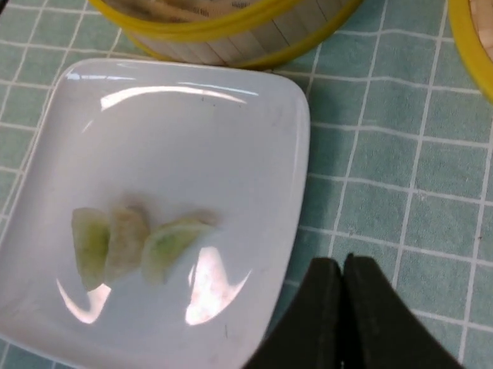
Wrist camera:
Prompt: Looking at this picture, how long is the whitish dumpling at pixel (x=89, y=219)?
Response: Approximately 6.1 cm.

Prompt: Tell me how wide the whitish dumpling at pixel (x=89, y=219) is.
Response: Approximately 2.4 cm.

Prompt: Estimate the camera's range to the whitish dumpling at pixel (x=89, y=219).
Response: Approximately 43.6 cm.

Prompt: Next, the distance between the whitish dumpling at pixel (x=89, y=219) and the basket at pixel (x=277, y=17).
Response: Approximately 20.8 cm.

